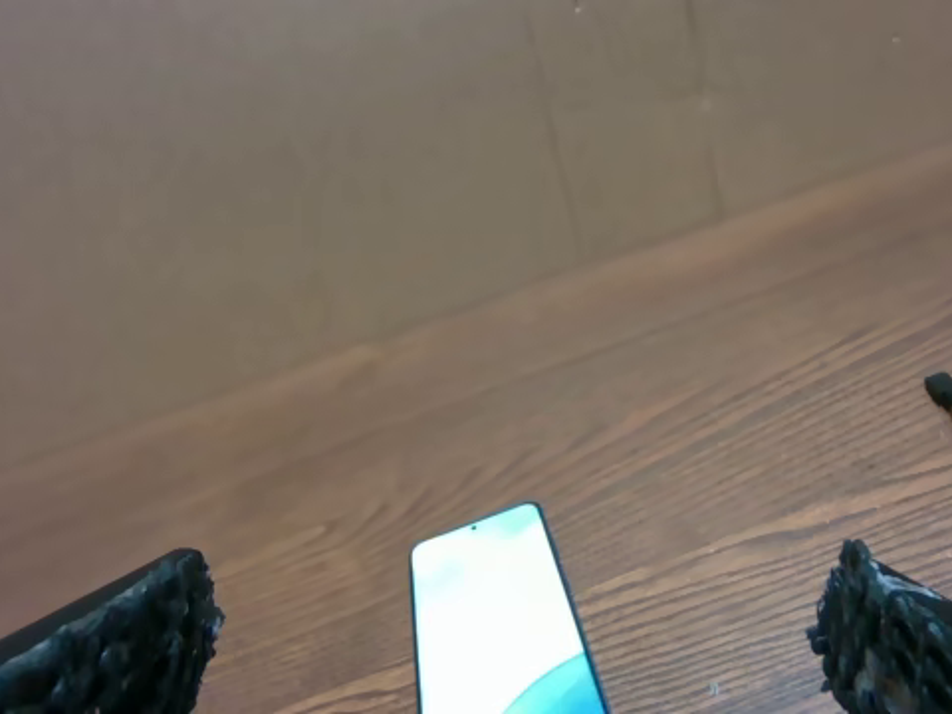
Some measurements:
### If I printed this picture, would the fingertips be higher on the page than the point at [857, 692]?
yes

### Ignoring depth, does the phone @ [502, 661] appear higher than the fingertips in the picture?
no

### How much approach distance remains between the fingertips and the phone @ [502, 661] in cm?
about 11.7 centimeters

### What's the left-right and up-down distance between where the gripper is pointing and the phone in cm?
left: 1.1 centimeters / down: 16.3 centimeters

